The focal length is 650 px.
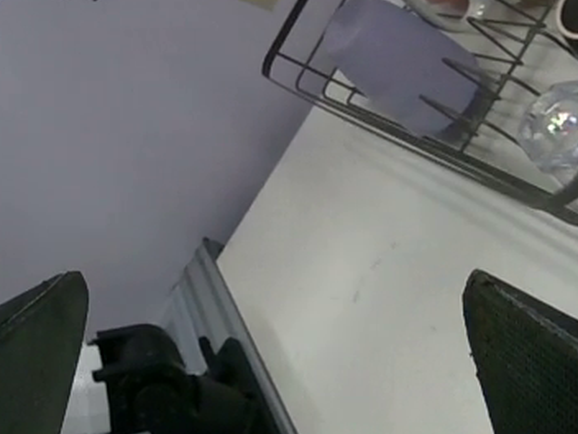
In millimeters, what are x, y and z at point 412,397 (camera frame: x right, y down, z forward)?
(85, 123, 449)

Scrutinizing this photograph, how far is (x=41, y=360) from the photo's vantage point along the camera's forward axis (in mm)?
122

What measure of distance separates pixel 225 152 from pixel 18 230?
0.852ft

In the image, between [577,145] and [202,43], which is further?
[202,43]

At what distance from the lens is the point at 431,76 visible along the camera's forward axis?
461 millimetres

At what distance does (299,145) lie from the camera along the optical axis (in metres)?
0.733

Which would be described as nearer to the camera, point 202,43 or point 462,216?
point 462,216

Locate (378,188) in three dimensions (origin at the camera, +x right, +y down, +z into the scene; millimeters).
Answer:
(80, -26, 579)

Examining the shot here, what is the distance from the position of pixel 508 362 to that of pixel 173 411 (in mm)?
426

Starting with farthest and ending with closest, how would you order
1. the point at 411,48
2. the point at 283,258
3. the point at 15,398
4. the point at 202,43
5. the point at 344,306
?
the point at 202,43 → the point at 283,258 → the point at 344,306 → the point at 411,48 → the point at 15,398

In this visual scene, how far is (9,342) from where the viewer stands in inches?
4.24

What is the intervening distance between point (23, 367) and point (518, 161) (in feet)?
1.331

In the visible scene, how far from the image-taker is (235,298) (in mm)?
713

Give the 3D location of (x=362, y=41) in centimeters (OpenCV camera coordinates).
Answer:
(5.1, -12.4, 45.3)

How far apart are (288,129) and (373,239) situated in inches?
11.15

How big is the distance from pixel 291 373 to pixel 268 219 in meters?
0.204

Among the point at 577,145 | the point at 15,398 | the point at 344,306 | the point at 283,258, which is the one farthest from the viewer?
the point at 283,258

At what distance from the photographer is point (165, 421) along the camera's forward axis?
20.07 inches

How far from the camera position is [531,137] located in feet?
1.069

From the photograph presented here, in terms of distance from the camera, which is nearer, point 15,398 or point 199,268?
point 15,398

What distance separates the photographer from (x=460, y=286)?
1.488 ft

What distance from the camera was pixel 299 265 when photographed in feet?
2.073
